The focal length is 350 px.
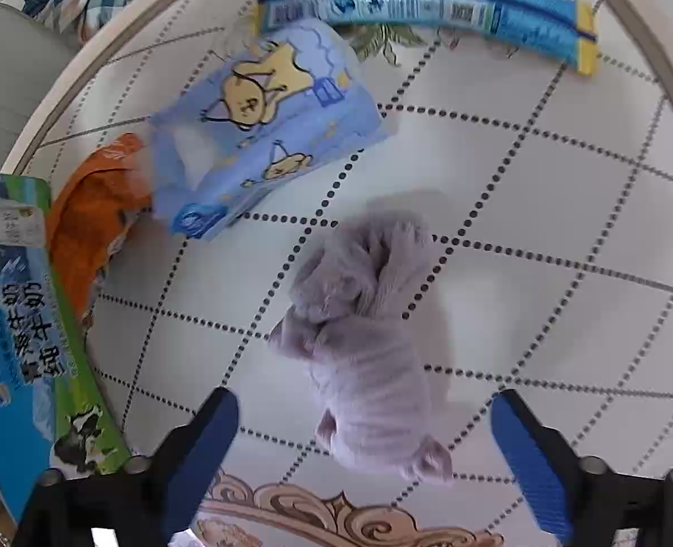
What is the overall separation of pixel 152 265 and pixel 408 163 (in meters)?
0.144

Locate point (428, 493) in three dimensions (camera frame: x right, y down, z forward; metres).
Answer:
(0.045, 0.112, 0.147)

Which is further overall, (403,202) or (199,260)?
(199,260)

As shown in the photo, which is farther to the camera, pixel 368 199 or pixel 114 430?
pixel 114 430

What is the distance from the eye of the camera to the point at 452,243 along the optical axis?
0.138 m

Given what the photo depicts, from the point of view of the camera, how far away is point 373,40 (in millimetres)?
139

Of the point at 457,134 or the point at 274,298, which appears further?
the point at 274,298

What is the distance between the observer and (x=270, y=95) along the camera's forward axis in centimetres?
12.3

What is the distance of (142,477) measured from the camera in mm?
61

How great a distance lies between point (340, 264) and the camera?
0.400 ft

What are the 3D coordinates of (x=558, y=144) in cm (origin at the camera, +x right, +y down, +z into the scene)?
(9.6, -5.9, 12.3)

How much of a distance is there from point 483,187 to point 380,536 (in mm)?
191

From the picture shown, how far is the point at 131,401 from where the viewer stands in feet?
0.626

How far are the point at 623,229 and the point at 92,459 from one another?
31.0 centimetres

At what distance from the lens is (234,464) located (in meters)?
0.174

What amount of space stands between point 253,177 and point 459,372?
0.116 m

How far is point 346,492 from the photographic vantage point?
0.519 ft

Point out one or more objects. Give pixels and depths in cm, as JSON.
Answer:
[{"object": "long blue packet", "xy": [423, 10], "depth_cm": 11.9}, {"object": "orange packet", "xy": [96, 219], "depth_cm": 13.5}, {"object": "crumpled lilac cloth", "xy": [367, 321], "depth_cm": 11.8}, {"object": "light blue tissue pack", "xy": [265, 129], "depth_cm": 12.4}]
